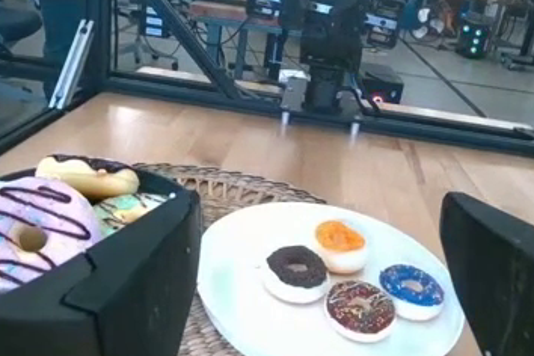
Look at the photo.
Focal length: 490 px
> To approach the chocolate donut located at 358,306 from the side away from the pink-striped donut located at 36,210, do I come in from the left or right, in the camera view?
right
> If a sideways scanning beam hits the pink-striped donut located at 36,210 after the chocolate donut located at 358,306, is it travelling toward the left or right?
left
